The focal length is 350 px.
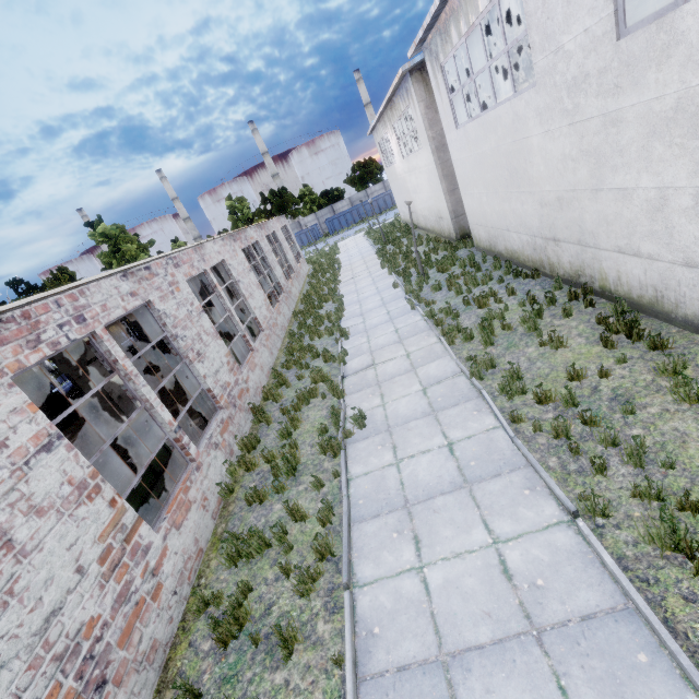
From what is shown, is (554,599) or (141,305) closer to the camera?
(554,599)

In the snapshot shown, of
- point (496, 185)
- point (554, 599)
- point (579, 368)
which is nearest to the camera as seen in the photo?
point (554, 599)

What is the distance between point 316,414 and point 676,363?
7214 mm

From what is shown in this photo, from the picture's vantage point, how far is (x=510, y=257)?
498 inches

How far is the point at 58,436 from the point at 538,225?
11688 mm

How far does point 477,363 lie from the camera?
7934 millimetres

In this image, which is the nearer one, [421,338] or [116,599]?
[116,599]

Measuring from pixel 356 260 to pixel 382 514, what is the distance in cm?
2239

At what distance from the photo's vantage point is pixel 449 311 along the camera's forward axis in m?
11.0

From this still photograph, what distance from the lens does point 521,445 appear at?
5.54 m

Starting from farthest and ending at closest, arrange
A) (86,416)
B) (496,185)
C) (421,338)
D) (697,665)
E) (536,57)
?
(86,416), (496,185), (421,338), (536,57), (697,665)

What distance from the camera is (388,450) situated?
6.88 metres

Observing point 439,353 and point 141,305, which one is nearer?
point 141,305

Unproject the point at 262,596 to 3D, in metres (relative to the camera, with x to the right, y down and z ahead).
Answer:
(-1.30, 3.70, 5.23)

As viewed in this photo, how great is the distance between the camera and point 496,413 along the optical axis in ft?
20.9

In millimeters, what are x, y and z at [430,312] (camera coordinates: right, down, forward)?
(2652, -1192, 11391)

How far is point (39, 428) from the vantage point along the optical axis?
180 inches

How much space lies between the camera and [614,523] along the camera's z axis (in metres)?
4.19

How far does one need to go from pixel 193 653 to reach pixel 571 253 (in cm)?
1111

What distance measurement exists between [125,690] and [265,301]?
13.3 metres

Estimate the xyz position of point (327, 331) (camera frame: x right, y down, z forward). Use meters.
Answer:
(-0.89, -0.71, 13.85)

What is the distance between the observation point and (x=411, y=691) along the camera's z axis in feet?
11.8

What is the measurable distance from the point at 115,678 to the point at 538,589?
5.19 metres
